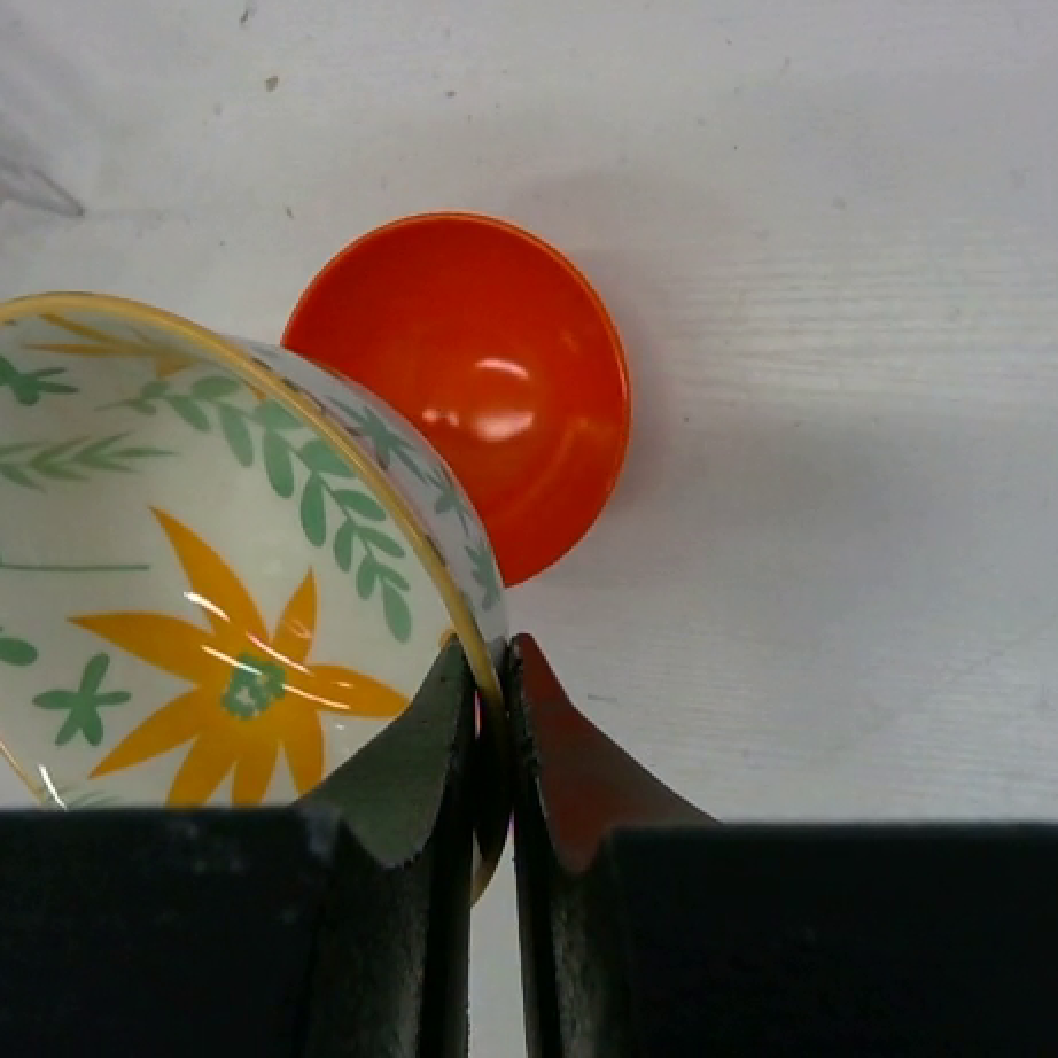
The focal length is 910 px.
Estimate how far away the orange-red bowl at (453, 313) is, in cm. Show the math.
Physical size ≈ 10.3 cm
Opposite edges: (366, 237), (607, 496)
Size in pixels = √((607 - 366)² + (496 - 237)²) = 354 px
Depth = focal length × physical size / size in pixels = 910 × 10.3 / 354 = 26.5 cm
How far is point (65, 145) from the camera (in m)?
0.354
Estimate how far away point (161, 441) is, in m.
0.172
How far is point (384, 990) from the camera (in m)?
0.051
